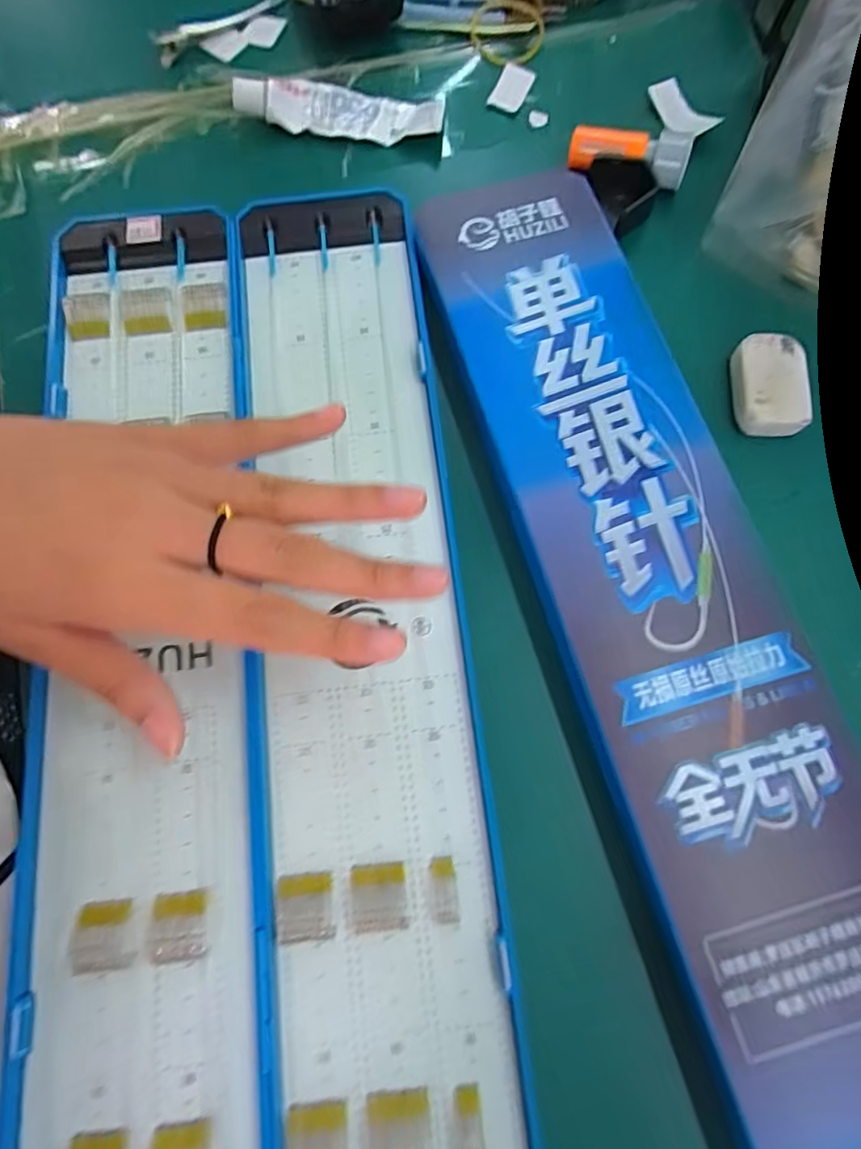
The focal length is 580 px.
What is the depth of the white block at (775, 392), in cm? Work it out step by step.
Edges: (771, 333), (771, 438)
Physical size ≈ 4.9 cm
Apparent size = 438 - 333 = 105 px
Distance from the camera = focal length × physical size / apparent size = 580 × 4.9 / 105 = 27.1 cm
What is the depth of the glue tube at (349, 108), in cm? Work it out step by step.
Edges: (231, 98), (442, 127)
Physical size ≈ 11.6 cm
Apparent size = √((442 - 231)² + (127 - 98)²) = 213 px
Distance from the camera = focal length × physical size / apparent size = 580 × 11.6 / 213 = 31.6 cm
